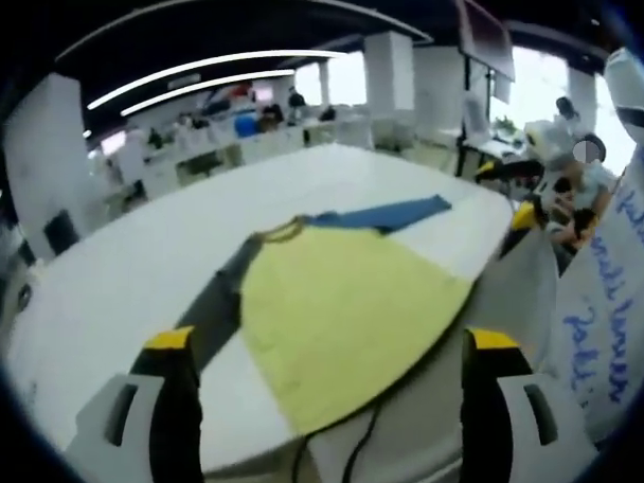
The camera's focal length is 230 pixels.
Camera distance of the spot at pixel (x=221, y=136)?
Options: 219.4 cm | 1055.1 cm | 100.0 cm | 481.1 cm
219.4 cm
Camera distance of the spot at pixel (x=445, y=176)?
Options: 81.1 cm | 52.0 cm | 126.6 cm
81.1 cm
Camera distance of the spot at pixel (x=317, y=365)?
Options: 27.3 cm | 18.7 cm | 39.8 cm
27.3 cm
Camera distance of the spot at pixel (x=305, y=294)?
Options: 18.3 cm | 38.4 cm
38.4 cm
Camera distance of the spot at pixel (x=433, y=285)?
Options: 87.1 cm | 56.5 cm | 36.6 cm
36.6 cm
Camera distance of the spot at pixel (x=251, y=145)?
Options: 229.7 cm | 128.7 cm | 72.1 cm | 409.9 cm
229.7 cm
